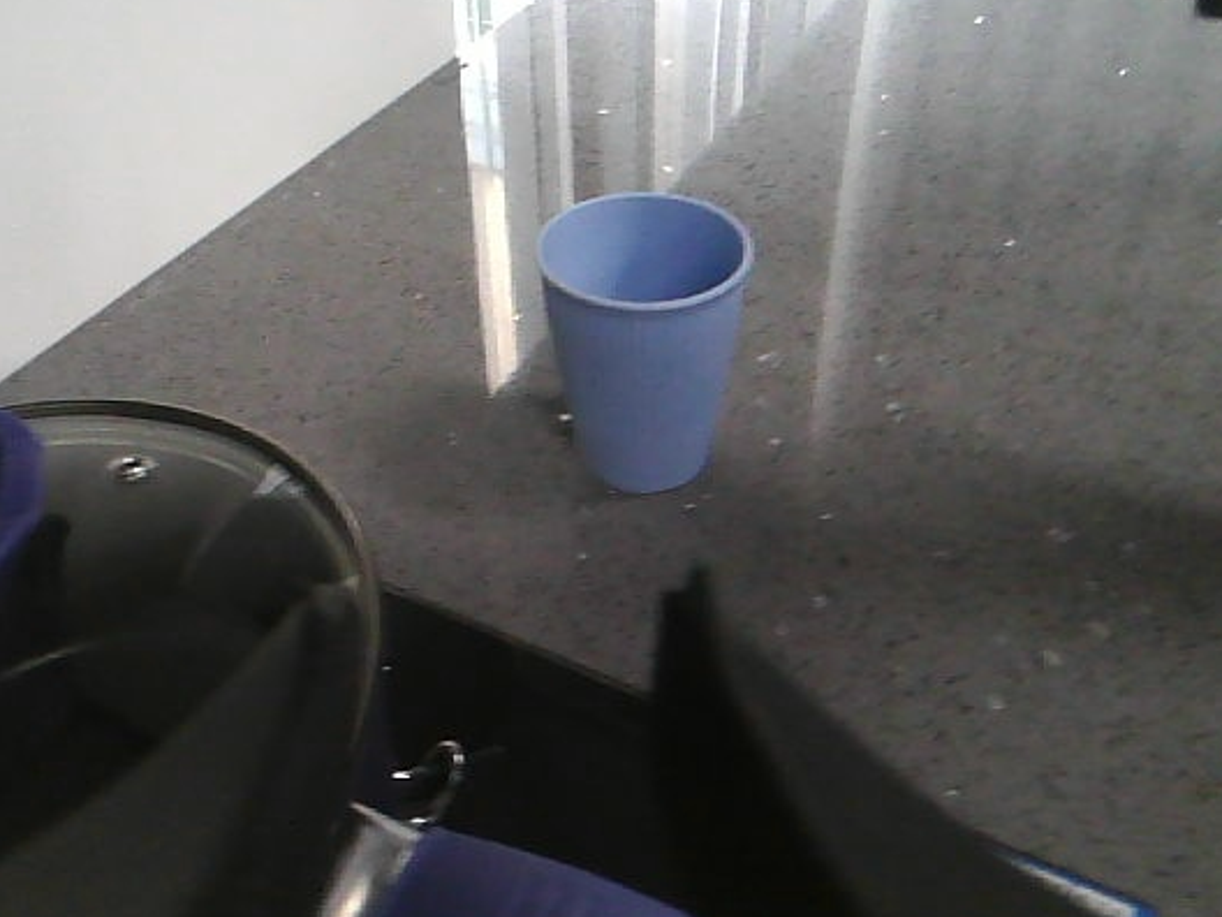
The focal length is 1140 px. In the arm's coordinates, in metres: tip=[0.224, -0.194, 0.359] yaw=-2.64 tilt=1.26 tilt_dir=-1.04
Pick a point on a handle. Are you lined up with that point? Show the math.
Handle: pixel (524, 908)
Going straight down, the gripper lands: below the image
Offset right in the image ~ -0.004 m
Offset up in the image ~ 0.024 m
Image right, in the arm's axes = (cos(yaw), sin(yaw)) = (cos(-2.64), sin(-2.64)) = (-0.877, -0.481)
Image up, in the arm's axes = (-sin(yaw), cos(yaw)) = (0.481, -0.877)
Move = offset right * image right + offset up * image up = -0.004 * (-0.877, -0.481) + 0.024 * (0.481, -0.877) = (0.015, -0.019) m
Goal = tip + move = (0.224, -0.194) + (0.015, -0.019) = (0.239, -0.213) m
Length of the move = sqrt(0.015**2 + (-0.019)**2) = 0.024 m
Lined up (within 0.02 m)? 0.024 >= 0.02, so no
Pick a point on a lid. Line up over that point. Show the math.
Lid: pixel (190, 577)
Going straight down, the gripper lands: below the image
Offset right in the image ~ -0.080 m
Offset up in the image ~ 0.103 m
Image right, in the arm's axes = (cos(yaw), sin(yaw)) = (cos(-2.64), sin(-2.64)) = (-0.877, -0.481)
Image up, in the arm's axes = (-sin(yaw), cos(yaw)) = (0.481, -0.877)
Move = offset right * image right + offset up * image up = -0.080 * (-0.877, -0.481) + 0.103 * (0.481, -0.877) = (0.120, -0.052) m
Goal = tip + move = (0.224, -0.194) + (0.120, -0.052) = (0.344, -0.246) m
Length of the move = sqrt(0.120**2 + (-0.052)**2) = 0.131 m
Already lined up (within 0.02 m)? 0.131 >= 0.02, so no
